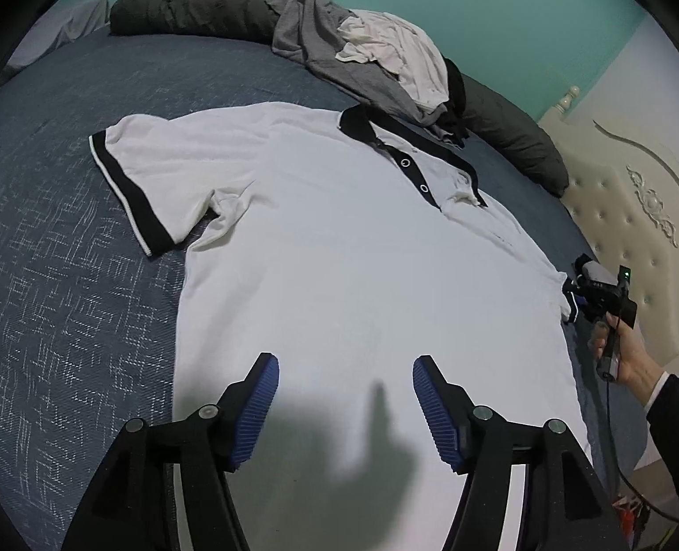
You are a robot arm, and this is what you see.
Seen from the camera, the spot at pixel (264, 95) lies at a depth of 11.9 in.
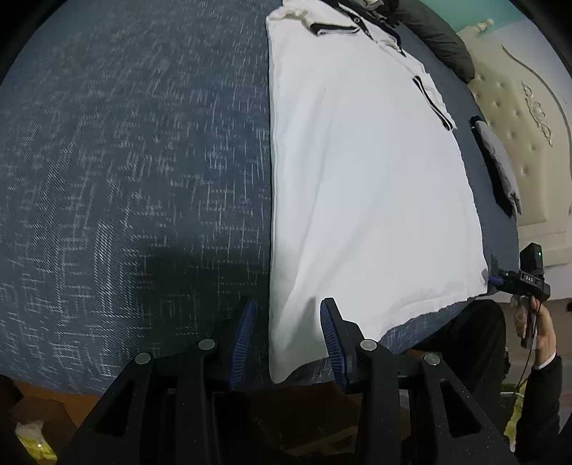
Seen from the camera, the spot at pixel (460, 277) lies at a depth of 10.4 in.
